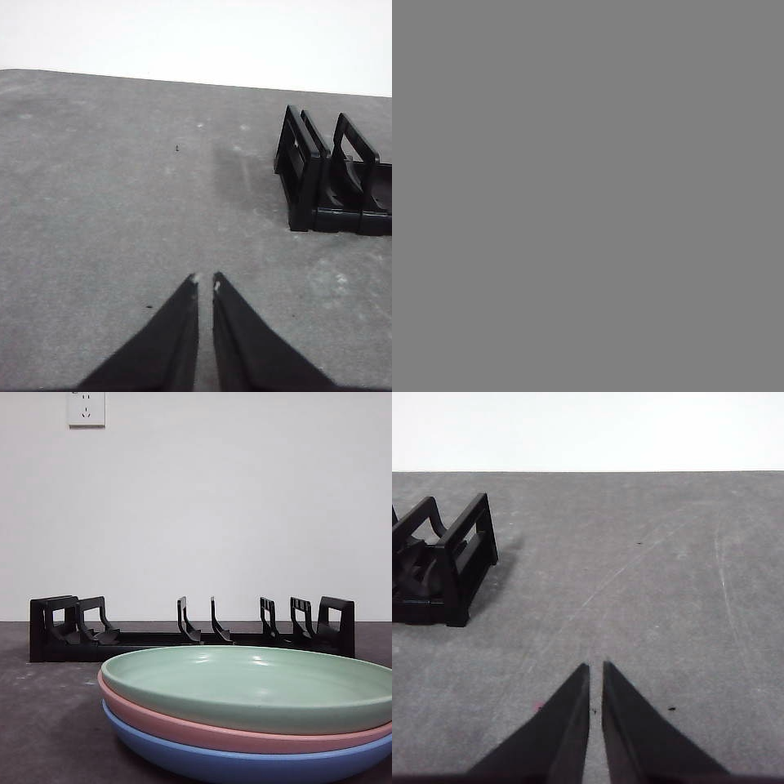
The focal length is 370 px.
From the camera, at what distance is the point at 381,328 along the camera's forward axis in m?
0.254

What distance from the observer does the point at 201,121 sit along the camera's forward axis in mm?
550

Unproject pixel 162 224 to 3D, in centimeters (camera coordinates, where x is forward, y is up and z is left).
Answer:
(33.6, -2.6, 3.0)

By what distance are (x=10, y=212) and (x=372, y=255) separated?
1.052ft

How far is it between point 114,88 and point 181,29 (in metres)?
0.159

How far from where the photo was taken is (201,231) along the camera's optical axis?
332mm

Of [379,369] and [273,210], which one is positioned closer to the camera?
[379,369]

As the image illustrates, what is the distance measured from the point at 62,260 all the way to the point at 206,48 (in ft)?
1.688

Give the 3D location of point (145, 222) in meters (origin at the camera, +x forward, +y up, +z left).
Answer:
(0.337, -0.024, 0.045)

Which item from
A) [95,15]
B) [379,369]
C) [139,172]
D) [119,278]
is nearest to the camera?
[379,369]

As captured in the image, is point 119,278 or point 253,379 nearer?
point 253,379

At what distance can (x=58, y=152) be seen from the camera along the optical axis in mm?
439

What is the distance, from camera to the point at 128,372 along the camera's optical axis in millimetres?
72

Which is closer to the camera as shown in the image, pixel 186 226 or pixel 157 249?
pixel 157 249

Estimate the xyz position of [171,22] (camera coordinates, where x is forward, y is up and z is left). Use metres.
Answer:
(0.656, 0.305, 0.044)

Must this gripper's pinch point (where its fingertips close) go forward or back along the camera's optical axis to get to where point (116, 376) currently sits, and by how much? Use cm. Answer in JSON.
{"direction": "back", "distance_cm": 5.2}

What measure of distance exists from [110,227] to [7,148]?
20.0 centimetres

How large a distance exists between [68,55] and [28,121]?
24.7 centimetres

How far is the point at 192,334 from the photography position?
0.104 m

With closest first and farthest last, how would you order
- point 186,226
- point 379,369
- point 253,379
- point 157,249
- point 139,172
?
point 253,379
point 379,369
point 157,249
point 186,226
point 139,172

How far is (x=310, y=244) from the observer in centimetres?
32.5

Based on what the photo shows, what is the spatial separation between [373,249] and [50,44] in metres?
0.639

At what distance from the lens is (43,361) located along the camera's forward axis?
0.726 ft

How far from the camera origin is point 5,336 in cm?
23.4

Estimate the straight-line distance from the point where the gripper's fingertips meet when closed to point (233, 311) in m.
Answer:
0.030

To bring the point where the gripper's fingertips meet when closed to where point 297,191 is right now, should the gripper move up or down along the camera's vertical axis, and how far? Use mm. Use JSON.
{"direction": "up", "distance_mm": 34}

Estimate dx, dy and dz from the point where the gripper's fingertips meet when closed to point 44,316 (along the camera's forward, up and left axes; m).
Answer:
(0.125, -0.049, 0.104)
